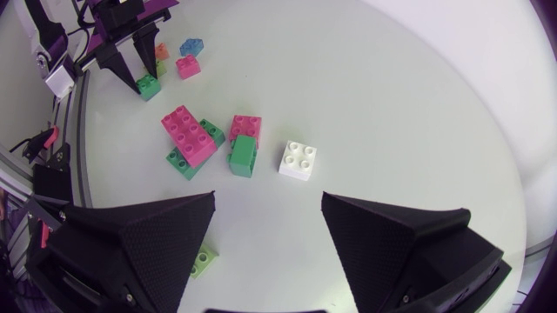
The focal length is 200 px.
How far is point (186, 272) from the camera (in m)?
0.074
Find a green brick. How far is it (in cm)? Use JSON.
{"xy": [242, 156], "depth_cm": 18.2}
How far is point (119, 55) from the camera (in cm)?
18.1
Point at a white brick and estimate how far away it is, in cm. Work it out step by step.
Position in the image: (298, 161)
Edge pixels: (293, 177), (302, 144)
Size in pixels = √((302 − 293)² + (177 − 144)²) = 34 px
Actual size ≈ 3.5 cm
Distance from the camera = focal length × actual size / size in pixels = 200 × 3.5 / 34 = 20.6 cm
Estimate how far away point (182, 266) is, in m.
0.071
